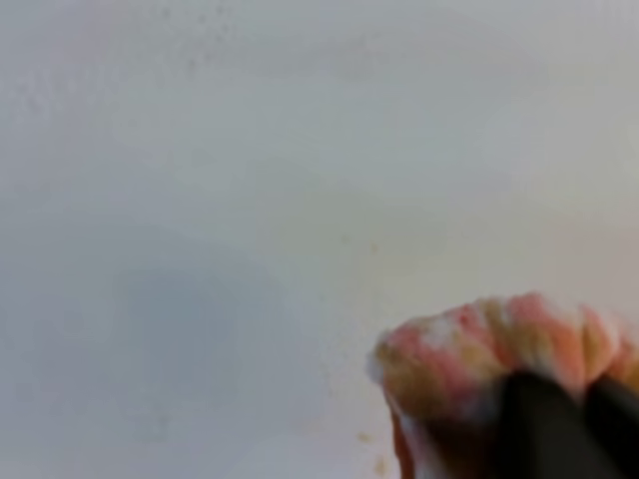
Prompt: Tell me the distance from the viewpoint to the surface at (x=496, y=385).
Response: approx. 3.7 in

